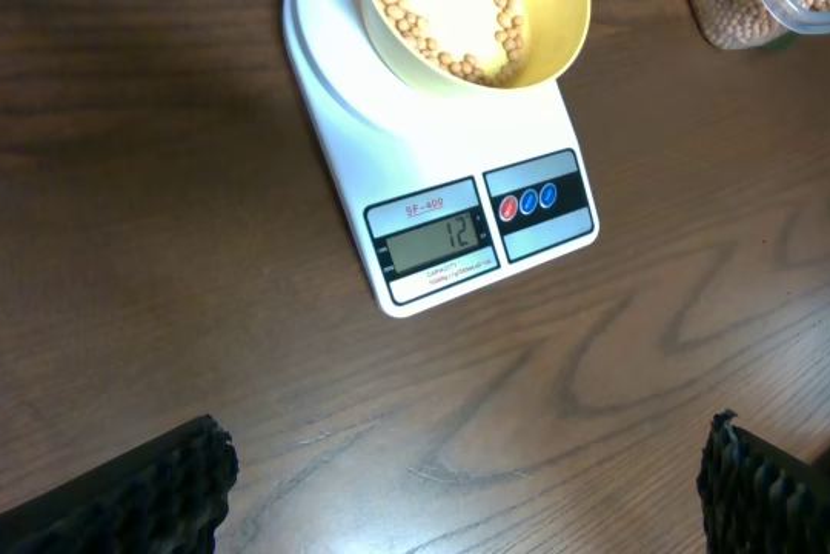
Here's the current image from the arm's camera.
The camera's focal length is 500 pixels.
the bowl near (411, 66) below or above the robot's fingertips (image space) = Above.
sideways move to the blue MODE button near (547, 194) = Right by 4.7 cm.
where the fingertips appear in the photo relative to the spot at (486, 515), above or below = Above.
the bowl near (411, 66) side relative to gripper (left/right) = Left.
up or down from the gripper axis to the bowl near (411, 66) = Up.
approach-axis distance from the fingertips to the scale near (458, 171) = 20.9 cm.
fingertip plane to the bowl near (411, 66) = 17.4 cm.
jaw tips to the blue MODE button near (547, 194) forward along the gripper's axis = 22.7 cm.
